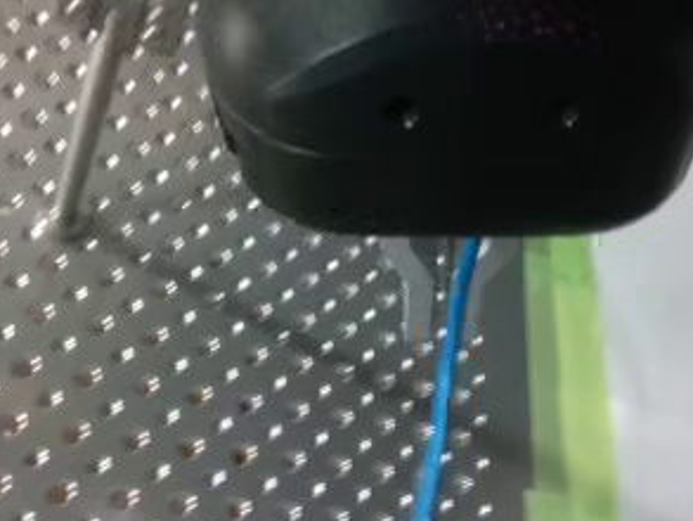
The actual distance between the slim upright metal post at (95, 112) and the spot at (62, 266) is close to 73 millimetres.
Of the spot at (105, 34) and the spot at (154, 193), the camera is closer to the spot at (105, 34).
From the camera's viewpoint, the closer of the slim upright metal post at (95, 112) and the spot at (651, 245) is the slim upright metal post at (95, 112).
Depth-wise, of the spot at (95, 500) and the spot at (370, 36), the nearer is the spot at (370, 36).
Taking depth into account, the spot at (370, 36) and the spot at (154, 193) are 246 millimetres apart.
In this image, the depth of the spot at (62, 266) is roughly 275 millimetres.
From where the picture was taken, the spot at (232, 344) is about 291 millimetres away.
